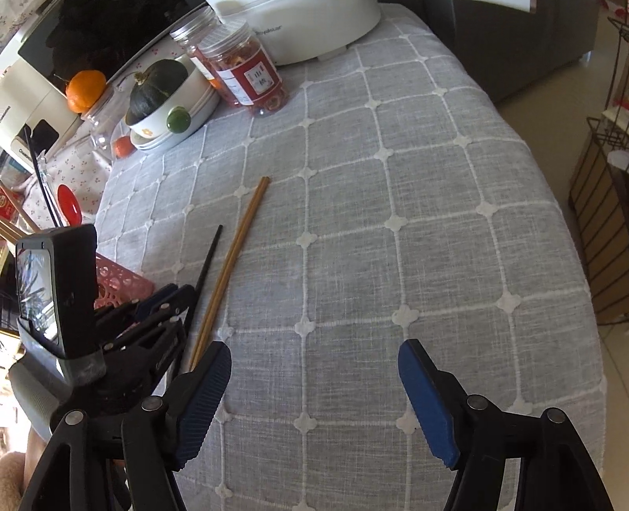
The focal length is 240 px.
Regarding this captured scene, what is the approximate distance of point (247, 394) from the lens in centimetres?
19.5

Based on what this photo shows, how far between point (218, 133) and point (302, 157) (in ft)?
0.487

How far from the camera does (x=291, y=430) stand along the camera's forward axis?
6.82 inches

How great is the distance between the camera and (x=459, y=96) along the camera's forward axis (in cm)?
21.8

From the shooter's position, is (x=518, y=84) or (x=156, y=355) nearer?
(x=156, y=355)

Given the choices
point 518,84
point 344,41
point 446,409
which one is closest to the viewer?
point 446,409

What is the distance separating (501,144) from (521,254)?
0.103 m

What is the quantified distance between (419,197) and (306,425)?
18.8 centimetres

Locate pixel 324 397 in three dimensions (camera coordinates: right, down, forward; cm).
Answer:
(0.7, 9.2, 17.5)

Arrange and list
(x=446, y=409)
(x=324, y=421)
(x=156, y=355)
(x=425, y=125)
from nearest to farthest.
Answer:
(x=446, y=409), (x=156, y=355), (x=324, y=421), (x=425, y=125)

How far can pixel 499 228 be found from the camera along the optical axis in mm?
169

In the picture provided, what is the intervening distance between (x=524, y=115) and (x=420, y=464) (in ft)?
2.407

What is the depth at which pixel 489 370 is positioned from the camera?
0.141 metres

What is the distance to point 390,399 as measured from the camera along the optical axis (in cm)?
15.9

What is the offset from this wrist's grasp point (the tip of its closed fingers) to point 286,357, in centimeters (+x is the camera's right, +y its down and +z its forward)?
(-2.1, 3.3, 6.6)

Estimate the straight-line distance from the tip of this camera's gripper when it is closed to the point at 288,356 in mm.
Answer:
76

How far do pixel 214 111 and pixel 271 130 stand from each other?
0.134m

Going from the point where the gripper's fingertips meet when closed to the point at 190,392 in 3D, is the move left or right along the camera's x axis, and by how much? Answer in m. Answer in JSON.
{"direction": "left", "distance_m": 0.041}

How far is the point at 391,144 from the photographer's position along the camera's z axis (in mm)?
228

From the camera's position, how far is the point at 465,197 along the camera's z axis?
0.614ft

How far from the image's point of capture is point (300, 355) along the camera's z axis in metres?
0.192

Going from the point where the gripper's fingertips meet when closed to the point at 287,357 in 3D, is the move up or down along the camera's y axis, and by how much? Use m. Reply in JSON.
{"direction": "down", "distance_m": 0.032}

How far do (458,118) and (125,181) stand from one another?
0.490 meters

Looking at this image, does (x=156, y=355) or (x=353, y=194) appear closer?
(x=156, y=355)

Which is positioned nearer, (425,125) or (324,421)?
(324,421)

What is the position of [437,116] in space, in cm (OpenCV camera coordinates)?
(11.6, -13.8, 22.0)

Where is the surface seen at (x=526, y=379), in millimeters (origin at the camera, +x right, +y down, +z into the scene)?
(135, 74, 128)
